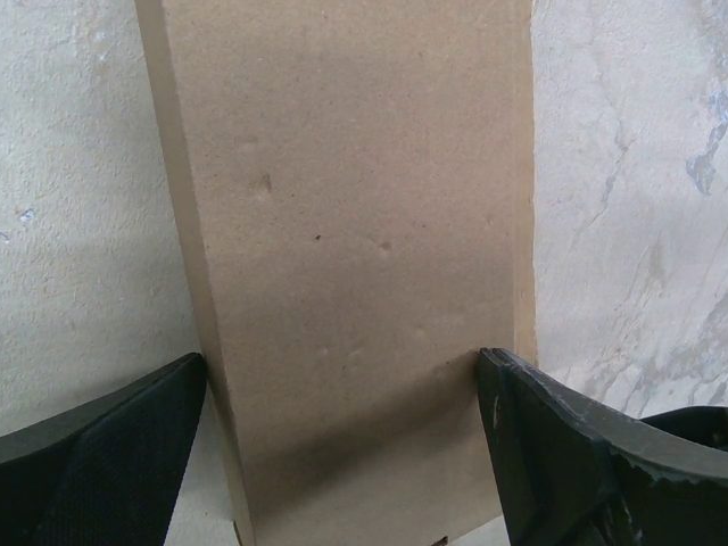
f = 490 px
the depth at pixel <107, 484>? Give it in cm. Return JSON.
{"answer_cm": 8.8}
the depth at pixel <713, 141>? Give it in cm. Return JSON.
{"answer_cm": 27.5}
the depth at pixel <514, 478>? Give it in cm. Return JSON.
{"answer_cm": 11.2}
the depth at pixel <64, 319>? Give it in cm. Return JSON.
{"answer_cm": 14.1}
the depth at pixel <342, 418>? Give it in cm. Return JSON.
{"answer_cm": 13.6}
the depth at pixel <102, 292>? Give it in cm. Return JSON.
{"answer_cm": 14.4}
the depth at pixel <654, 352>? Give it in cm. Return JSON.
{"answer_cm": 29.0}
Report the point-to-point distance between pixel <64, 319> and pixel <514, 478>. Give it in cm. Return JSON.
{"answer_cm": 12.9}
